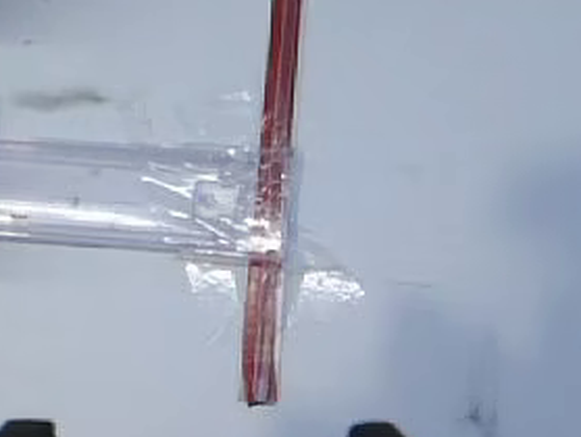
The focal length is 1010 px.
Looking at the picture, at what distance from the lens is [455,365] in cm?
32.8

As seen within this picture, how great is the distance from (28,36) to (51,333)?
0.106 m

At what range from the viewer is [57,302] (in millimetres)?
328

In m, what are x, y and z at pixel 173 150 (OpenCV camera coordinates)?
(-0.040, -0.023, 0.342)

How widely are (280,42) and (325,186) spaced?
0.054m

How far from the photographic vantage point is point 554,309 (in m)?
0.334

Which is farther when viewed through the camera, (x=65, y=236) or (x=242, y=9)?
(x=242, y=9)

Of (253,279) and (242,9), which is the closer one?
(253,279)

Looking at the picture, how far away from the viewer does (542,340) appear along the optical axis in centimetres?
33.1

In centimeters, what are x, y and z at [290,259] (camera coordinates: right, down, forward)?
(0.0, 1.3, 33.5)

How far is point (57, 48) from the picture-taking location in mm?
349

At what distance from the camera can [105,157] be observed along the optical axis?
0.340 metres

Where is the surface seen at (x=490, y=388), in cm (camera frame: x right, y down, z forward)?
(6.2, 5.3, 32.7)

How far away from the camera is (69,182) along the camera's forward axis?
0.338 m

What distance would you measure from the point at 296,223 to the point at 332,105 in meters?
0.043

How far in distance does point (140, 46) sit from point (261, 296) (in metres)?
0.097

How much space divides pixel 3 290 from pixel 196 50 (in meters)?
0.105

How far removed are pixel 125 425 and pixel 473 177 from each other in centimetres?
14.0

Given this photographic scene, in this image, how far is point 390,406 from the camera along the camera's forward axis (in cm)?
32.4

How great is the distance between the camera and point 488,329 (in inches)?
13.05
